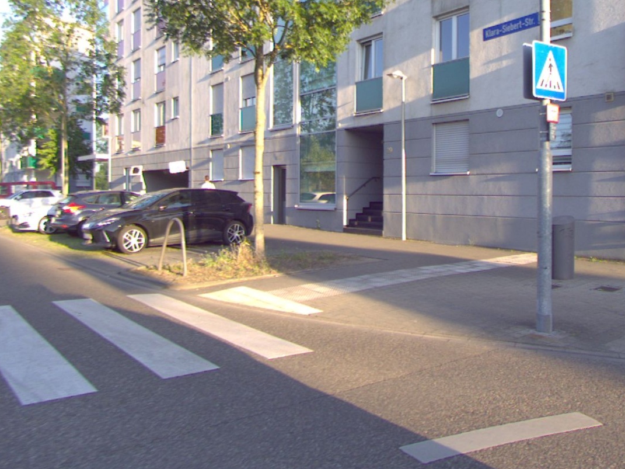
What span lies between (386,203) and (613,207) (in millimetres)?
6806

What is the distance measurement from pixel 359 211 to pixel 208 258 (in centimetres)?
845

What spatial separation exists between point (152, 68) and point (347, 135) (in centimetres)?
1739

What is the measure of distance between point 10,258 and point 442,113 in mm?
10880

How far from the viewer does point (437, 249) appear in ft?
43.6

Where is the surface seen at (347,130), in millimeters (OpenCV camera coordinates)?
(1152, -3238, 18525)

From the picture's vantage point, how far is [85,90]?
23.5 meters

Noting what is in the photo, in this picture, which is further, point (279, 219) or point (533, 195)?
point (279, 219)

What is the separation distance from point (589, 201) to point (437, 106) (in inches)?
192

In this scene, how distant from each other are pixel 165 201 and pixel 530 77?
10072 mm

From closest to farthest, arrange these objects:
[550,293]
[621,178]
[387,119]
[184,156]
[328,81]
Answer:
[550,293], [621,178], [387,119], [328,81], [184,156]

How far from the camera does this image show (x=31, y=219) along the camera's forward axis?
20.0m

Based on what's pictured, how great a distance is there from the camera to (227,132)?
81.7 feet

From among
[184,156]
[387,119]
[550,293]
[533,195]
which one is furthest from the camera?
[184,156]

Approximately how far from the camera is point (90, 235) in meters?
13.9

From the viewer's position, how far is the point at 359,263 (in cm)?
1126

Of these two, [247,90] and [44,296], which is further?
[247,90]

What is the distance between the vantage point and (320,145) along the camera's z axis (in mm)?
21292

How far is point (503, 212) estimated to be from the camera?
13775mm

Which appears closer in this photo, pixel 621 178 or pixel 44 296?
pixel 44 296

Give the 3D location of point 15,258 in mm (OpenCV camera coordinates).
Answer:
(-6510, 486, 13179)

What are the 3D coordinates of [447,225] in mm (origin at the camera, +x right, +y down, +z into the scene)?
(3598, -245, 15222)

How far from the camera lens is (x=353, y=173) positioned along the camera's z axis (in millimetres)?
18783
